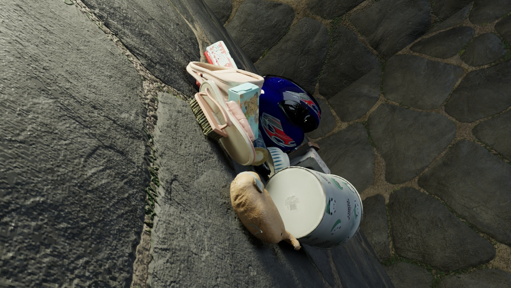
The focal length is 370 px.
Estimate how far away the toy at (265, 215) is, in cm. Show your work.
Edge pixels: (249, 171), (296, 250)
Actual span across the view ≈ 20.7 cm
Span in the image = √((296 − 249)² + (250 − 171)²) = 92 px
Distance = focal length × actual span / span in the image = 370 × 20.7 / 92 = 83.2 cm
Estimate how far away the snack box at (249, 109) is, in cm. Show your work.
Edge pixels: (256, 85), (256, 138)
Actual span across the view ≈ 15.4 cm
Span in the image = 138 − 85 = 53 px
Distance = focal length × actual span / span in the image = 370 × 15.4 / 53 = 107.5 cm
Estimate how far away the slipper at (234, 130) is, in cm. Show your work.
Edge pixels: (201, 83), (251, 165)
Actual span across the view ≈ 26.2 cm
Span in the image = √((251 − 201)² + (165 − 83)²) = 96 px
Distance = focal length × actual span / span in the image = 370 × 26.2 / 96 = 101.0 cm
